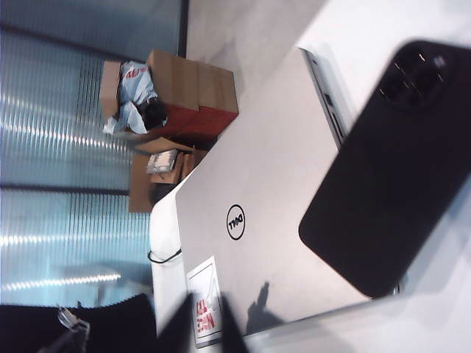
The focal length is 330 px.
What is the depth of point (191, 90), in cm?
169.2
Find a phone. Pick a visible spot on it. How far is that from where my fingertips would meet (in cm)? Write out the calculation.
Where the fingertips would meet: pixel (208, 305), depth ≈ 9.6 cm
Phone: pixel (399, 168), depth ≈ 21.3 cm
Forward = object depth − fingertip depth = 21.3 − 9.6 = 11.7 cm
Right of the fingertips ≈ 11.0 cm
Down from the fingertips ≈ -4.1 cm
Distance = √(forward² + right² + down²) = √(11.7² + 11.0² + (-4.1)²) = 16.6 cm
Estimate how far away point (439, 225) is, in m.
0.209
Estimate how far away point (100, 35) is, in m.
2.300
